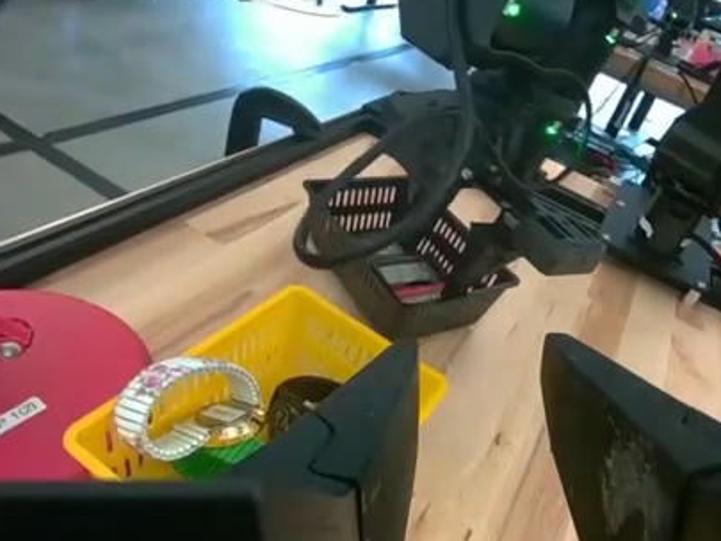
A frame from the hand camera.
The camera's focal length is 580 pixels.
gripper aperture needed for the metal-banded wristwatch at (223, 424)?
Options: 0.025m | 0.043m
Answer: 0.043m
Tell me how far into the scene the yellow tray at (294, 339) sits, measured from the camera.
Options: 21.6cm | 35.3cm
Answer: 35.3cm
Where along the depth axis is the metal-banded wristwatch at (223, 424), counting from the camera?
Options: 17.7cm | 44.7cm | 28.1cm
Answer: 28.1cm
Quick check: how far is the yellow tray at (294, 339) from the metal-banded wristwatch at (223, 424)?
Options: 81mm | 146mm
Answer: 81mm
